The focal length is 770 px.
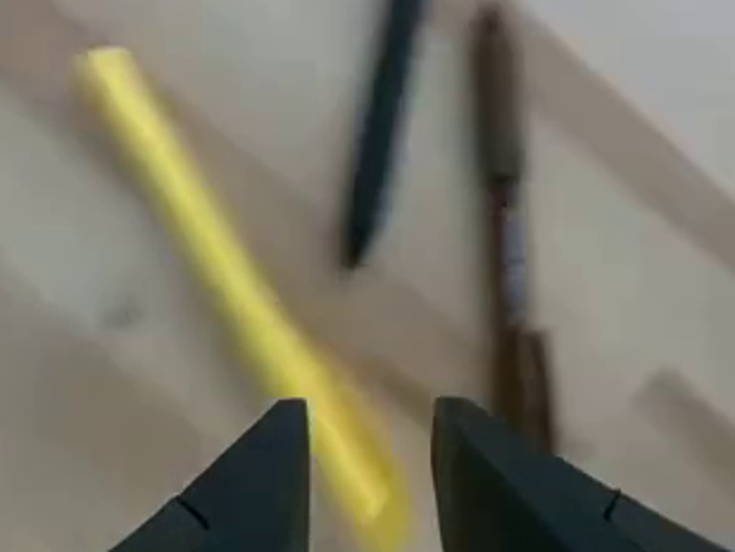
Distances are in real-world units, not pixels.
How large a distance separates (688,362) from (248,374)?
0.374 feet

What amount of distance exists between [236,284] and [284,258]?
0.047ft

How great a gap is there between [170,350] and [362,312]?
50mm

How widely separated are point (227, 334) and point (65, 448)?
50 mm

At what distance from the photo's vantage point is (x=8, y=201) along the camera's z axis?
0.186 m

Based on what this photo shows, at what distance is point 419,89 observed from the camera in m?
0.198

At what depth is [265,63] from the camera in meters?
0.193

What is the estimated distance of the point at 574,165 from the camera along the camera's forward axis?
0.666ft

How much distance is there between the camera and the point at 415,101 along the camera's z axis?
0.649 feet

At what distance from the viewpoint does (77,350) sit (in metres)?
0.188

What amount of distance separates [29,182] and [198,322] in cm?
5.4

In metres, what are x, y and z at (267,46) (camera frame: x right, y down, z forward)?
(-0.025, -0.057, 0.193)

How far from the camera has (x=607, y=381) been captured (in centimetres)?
20.3

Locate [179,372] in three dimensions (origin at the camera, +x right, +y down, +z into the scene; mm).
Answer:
(-48, 24, 192)

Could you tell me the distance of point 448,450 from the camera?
0.098m

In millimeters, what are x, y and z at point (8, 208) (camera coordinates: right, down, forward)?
(-89, -17, 186)

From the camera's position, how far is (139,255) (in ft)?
0.627

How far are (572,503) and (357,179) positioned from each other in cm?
12.8
